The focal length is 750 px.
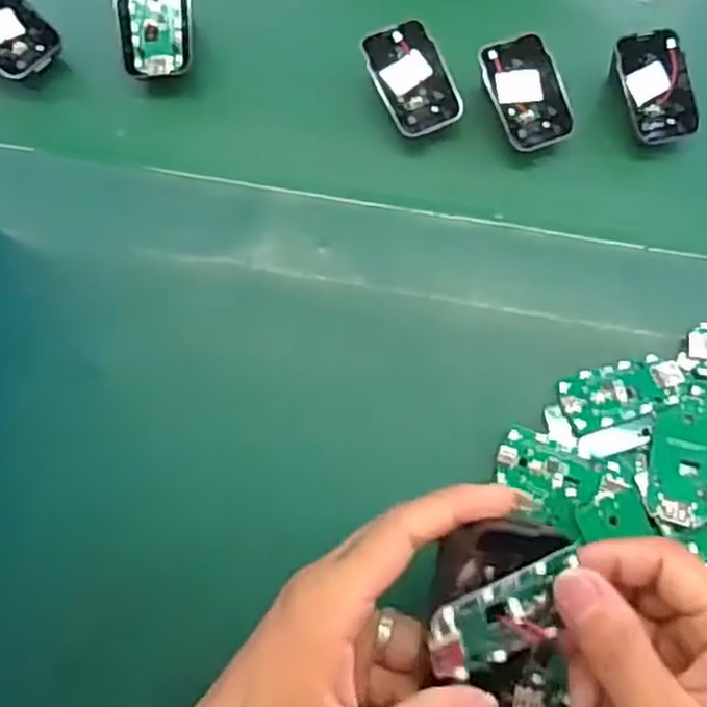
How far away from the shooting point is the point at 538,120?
1.421 ft

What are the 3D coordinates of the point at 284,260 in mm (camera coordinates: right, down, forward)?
(-36, -56, 428)

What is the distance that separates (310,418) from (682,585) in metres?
0.213

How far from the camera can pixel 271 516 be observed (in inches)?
17.67

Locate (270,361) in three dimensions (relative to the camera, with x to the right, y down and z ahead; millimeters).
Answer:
(-43, -1, 442)

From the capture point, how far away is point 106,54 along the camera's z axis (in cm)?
48.1

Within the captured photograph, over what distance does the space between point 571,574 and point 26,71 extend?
417 mm

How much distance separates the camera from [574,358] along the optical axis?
15.94 inches

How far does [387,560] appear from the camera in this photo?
11.43 inches

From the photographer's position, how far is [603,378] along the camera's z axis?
1.309ft

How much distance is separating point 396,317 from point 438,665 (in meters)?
0.179

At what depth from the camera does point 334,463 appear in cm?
44.1

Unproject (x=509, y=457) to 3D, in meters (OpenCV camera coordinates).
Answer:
(0.081, 0.047, 0.391)

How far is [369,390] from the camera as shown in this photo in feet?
1.421

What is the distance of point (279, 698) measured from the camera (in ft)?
0.928

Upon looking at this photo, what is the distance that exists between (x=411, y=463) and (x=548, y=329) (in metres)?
0.104
